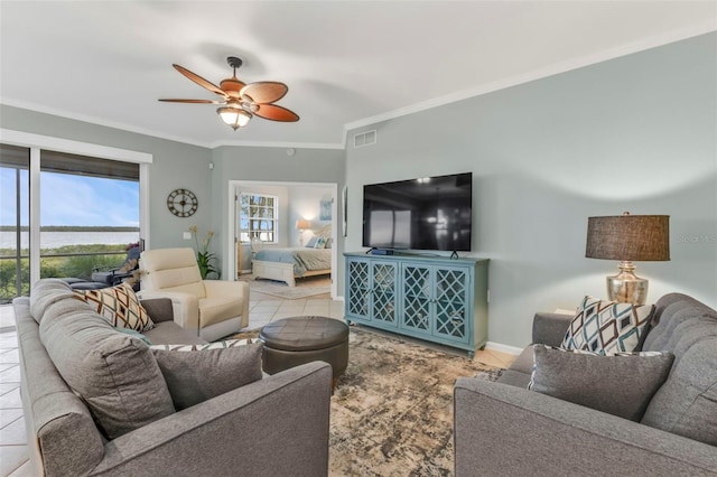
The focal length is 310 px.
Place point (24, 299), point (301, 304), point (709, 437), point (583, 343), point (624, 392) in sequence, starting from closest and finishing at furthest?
point (709, 437) → point (624, 392) → point (583, 343) → point (24, 299) → point (301, 304)

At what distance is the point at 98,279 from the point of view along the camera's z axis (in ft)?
13.7

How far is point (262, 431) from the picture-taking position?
995mm

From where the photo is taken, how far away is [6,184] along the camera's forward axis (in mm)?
3719

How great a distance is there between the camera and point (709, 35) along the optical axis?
2.19m

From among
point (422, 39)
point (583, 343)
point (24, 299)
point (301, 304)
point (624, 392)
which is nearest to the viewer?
point (624, 392)

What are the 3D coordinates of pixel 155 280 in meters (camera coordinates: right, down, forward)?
(-2.02, 0.42, 3.11)

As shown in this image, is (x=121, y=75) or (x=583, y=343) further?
(x=121, y=75)

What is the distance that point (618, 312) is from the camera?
1.51 meters

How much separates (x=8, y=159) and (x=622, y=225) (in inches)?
242

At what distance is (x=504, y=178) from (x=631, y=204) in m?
0.97

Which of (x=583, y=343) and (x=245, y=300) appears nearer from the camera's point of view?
(x=583, y=343)

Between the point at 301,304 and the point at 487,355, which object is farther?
the point at 301,304

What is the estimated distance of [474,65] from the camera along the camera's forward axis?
2717 millimetres

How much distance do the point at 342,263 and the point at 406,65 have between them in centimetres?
312

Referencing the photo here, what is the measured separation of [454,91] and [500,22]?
1043 millimetres

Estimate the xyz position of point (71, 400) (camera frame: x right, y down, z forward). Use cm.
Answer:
(-71, 40, 78)

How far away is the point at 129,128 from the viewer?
442cm

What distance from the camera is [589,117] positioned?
2602mm

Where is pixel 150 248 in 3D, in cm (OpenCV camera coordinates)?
(-313, 14, 471)

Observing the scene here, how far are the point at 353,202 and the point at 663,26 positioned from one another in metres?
3.17

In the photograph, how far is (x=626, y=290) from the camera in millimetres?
2150

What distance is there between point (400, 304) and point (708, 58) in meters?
3.01
